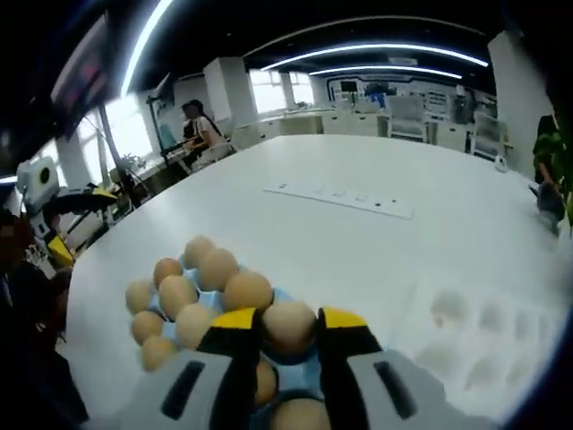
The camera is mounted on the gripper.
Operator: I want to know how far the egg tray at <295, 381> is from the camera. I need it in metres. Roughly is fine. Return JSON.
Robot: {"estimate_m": 0.08}
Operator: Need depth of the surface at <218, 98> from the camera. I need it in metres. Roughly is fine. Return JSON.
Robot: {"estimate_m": 3.29}
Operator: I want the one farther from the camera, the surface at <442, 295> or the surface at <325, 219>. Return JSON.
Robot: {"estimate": "surface at <325, 219>"}
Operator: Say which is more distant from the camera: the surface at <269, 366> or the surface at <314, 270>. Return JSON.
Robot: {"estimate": "surface at <314, 270>"}
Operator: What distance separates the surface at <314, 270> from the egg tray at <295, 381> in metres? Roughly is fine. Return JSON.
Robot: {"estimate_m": 0.12}
